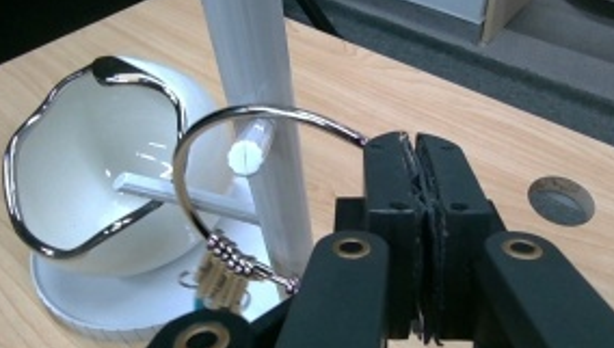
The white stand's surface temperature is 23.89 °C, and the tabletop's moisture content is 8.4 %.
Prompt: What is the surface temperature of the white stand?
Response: 23.89 °C

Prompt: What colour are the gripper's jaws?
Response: The gripper's jaws are black.

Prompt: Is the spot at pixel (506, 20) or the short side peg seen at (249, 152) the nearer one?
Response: The short side peg seen at (249, 152)

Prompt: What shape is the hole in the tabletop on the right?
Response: Round.

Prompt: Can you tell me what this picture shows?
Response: A black gripper is holding a curved metal bracelet or ring with beads near a white stand with pegs, with a white silver-rimmed bowl behind it on a wooden table.

